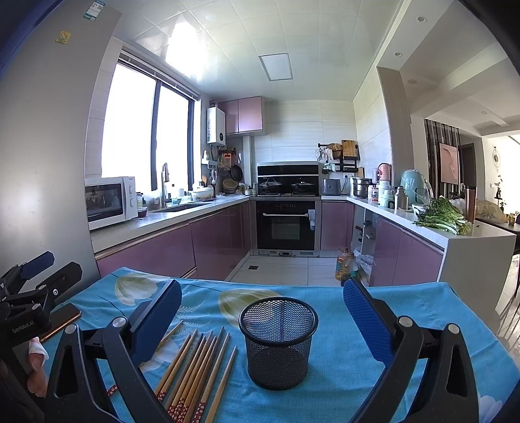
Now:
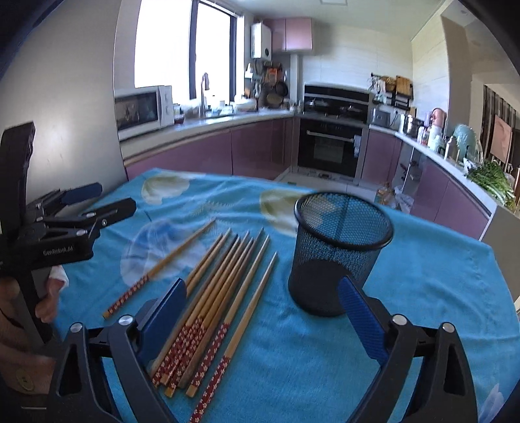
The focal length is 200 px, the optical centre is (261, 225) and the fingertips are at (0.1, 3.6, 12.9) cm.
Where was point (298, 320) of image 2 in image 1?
[259, 395]
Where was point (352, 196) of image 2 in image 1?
[286, 300]
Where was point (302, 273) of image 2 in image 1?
[257, 360]
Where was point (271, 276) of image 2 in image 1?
[233, 365]
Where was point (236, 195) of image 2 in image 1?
[199, 298]
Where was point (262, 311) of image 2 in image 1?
[230, 391]
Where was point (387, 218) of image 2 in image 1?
[314, 311]
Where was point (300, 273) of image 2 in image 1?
[256, 360]
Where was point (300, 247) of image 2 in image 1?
[247, 345]
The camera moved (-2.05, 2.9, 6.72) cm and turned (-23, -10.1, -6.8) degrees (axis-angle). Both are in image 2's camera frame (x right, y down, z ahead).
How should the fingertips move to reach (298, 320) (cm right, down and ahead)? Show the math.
Same point in image 1: (259, 395)
Lens distortion: too large to triangulate
Depth ~ 17.6 cm
Right of the camera ~ 3.6 cm
Down from the camera ~ 9.3 cm
From the fingertips = (right, down, depth) - fingertips = (3.6, 9.3, 17.6) - (0.1, 3.6, 12.9) = (3.5, 5.7, 4.7) cm
Between the fingers? no
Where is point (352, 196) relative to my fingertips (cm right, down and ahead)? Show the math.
Same point in image 1: (286, 300)
Lens distortion: too large to triangulate
Depth ~ 18.7 cm
Right of the camera ~ 9.2 cm
Down from the camera ~ -2.9 cm
From the fingertips = (right, down, depth) - fingertips = (9.2, -2.9, 18.7) - (0.1, 3.6, 12.9) = (9.1, -6.5, 5.8) cm
Between the fingers? no
